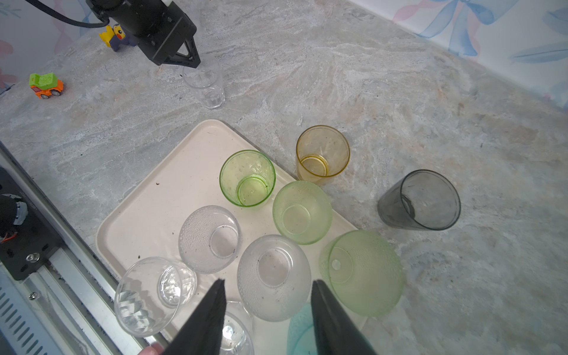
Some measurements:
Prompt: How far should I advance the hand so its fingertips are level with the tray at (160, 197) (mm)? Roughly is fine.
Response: 223

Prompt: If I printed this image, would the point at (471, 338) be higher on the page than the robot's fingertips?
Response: no

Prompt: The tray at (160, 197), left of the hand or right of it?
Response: left

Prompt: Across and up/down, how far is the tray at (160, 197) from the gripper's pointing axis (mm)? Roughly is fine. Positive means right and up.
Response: [-177, -91]

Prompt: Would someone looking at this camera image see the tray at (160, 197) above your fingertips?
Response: yes

